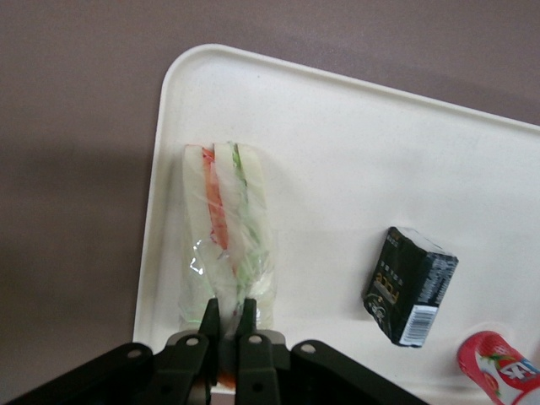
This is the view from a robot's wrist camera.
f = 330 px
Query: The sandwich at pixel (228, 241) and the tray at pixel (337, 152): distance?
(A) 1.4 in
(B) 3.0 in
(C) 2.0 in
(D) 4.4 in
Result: D
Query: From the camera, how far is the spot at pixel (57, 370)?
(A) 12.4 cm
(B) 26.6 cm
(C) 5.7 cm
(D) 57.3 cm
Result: B
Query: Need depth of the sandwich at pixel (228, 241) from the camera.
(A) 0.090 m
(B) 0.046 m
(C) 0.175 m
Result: C
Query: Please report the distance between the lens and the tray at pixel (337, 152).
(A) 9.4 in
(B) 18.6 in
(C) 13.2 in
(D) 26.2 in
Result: A
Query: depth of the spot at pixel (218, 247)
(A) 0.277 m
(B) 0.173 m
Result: B
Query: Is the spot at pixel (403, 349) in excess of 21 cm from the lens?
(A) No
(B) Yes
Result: B
